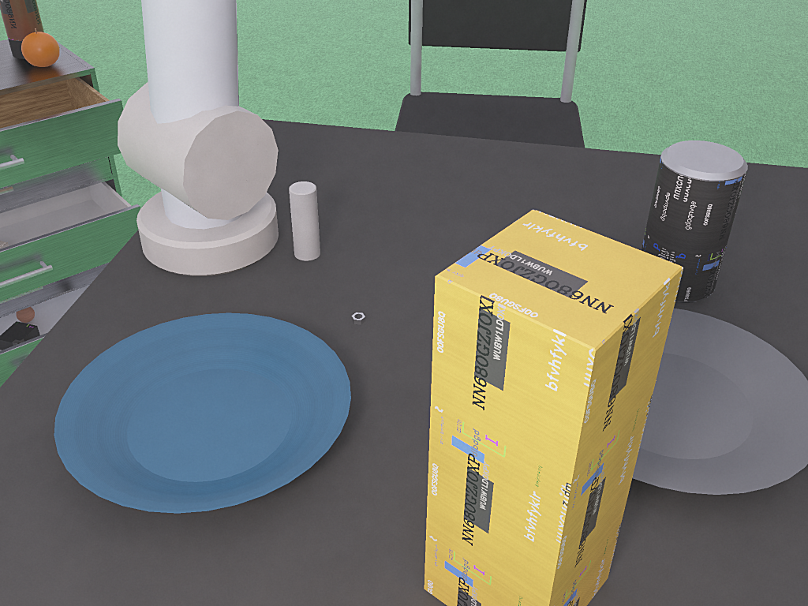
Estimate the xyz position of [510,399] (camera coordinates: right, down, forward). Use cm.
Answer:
(4.5, 4.1, 35.7)

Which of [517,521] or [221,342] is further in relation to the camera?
[221,342]

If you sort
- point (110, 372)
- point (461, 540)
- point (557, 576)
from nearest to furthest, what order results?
point (557, 576) → point (461, 540) → point (110, 372)

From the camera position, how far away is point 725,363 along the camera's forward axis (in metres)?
0.634

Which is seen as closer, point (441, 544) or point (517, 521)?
point (517, 521)

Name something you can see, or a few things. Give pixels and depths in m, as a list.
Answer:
- box [539, 410]: 0.348 m
- can [694, 212]: 0.654 m

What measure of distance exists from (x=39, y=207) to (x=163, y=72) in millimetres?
1515

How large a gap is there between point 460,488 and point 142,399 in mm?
288

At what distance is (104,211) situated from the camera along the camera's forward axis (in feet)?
6.691

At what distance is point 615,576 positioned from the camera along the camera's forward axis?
48.8 centimetres

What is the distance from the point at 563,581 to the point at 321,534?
0.537ft

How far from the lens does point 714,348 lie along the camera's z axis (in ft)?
2.113

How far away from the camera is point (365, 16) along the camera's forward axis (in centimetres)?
413.1

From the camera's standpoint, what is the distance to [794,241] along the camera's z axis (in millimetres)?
791

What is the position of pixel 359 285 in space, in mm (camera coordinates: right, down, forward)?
(-39, -15, 727)

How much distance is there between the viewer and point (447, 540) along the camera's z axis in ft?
1.444

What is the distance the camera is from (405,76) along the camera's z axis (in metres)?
3.481

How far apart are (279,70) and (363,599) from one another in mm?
3299
